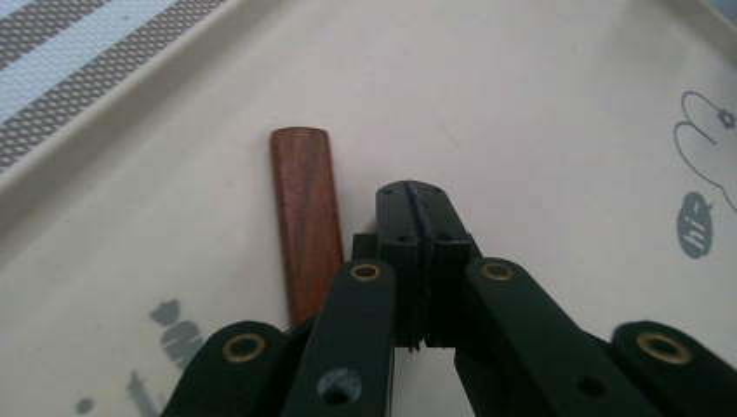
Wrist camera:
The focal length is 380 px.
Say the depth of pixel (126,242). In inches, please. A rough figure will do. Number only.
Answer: 4
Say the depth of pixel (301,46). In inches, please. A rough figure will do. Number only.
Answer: 5
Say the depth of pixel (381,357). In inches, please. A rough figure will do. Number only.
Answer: 2
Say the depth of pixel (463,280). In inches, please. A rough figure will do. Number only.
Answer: 3
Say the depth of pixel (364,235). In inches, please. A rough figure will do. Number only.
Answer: 4
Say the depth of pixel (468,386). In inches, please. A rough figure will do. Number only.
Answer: 3
